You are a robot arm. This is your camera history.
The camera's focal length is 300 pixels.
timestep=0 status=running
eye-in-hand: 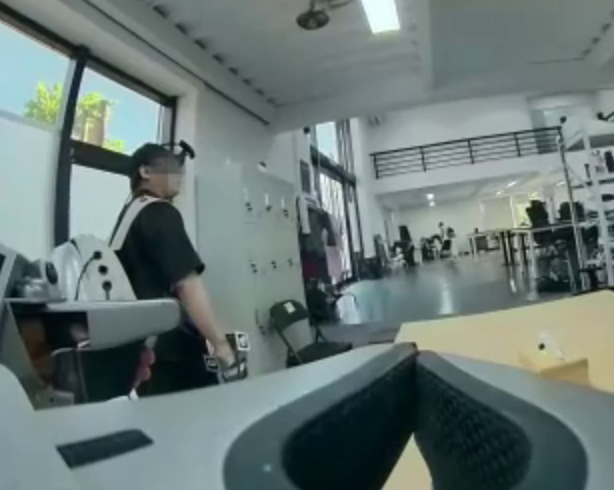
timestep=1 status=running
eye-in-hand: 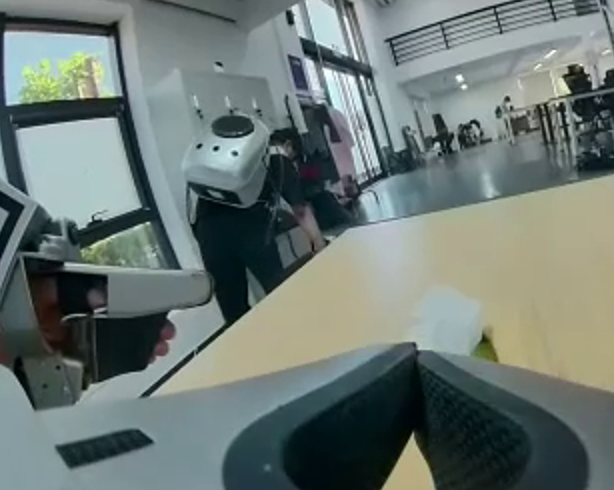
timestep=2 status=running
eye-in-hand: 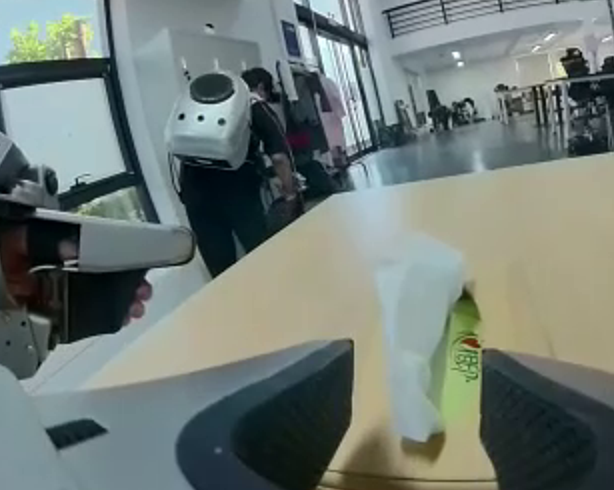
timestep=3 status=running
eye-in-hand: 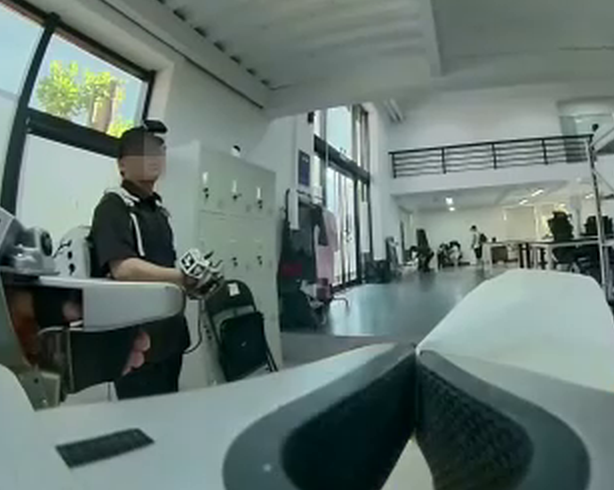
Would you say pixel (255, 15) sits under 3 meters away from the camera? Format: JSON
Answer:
{"answer": true}
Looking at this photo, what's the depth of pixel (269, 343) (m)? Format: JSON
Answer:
{"answer_m": 2.58}
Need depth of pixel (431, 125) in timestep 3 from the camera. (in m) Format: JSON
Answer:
{"answer_m": 4.35}
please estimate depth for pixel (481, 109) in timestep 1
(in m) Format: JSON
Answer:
{"answer_m": 4.01}
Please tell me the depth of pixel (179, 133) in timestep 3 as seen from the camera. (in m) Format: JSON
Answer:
{"answer_m": 2.34}
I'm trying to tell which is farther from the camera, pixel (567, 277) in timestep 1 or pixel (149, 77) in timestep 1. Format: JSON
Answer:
{"answer": "pixel (149, 77) in timestep 1"}
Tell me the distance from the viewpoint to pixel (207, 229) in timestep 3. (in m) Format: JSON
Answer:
{"answer_m": 2.07}
